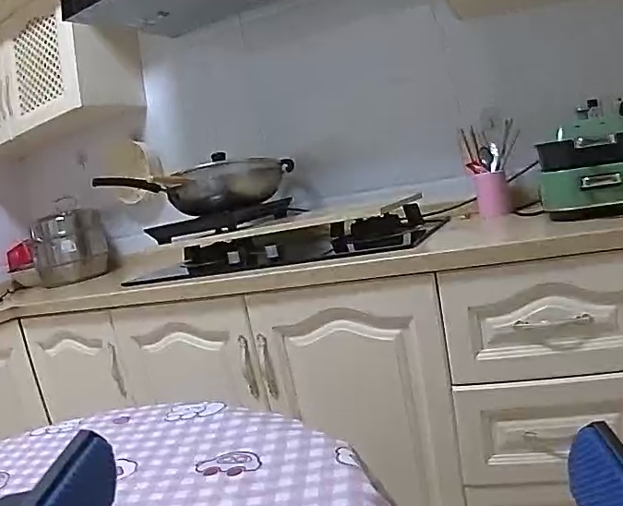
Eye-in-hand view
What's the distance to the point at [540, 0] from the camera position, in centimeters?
124.6 centimeters
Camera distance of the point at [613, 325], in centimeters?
87.7 centimeters
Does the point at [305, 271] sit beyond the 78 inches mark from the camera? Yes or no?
no
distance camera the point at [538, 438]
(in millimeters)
967 millimeters
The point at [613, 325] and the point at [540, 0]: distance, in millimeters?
845 millimeters
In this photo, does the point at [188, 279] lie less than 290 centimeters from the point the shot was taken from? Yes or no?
yes
